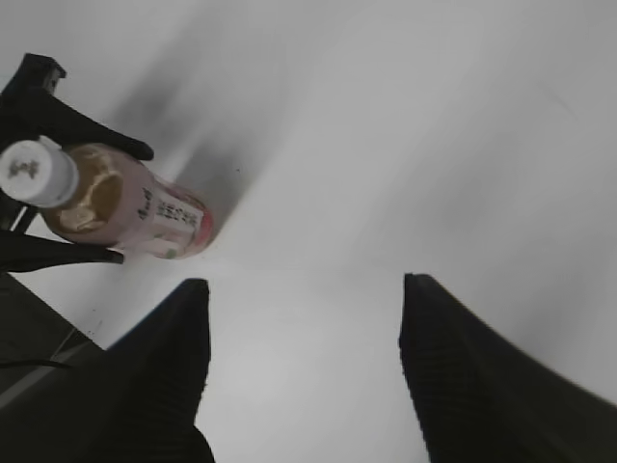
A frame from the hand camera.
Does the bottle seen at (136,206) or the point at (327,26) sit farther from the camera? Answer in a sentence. In terms of distance to the camera, between the bottle seen at (136,206) and the point at (327,26) the larger belongs to the point at (327,26).
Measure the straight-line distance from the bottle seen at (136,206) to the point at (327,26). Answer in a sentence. Measured point to point, the bottle seen at (136,206) and the point at (327,26) are 27.5 centimeters apart.
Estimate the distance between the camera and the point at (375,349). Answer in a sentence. The point at (375,349) is at a depth of 41.3 centimeters.
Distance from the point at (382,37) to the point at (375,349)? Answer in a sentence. The vector from the point at (375,349) to the point at (382,37) has a length of 28.8 centimeters.
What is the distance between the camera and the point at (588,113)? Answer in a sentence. The camera is separated from the point at (588,113) by 41.9 centimeters.
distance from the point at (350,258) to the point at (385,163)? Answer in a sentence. distance from the point at (350,258) to the point at (385,163) is roughly 9.2 centimeters
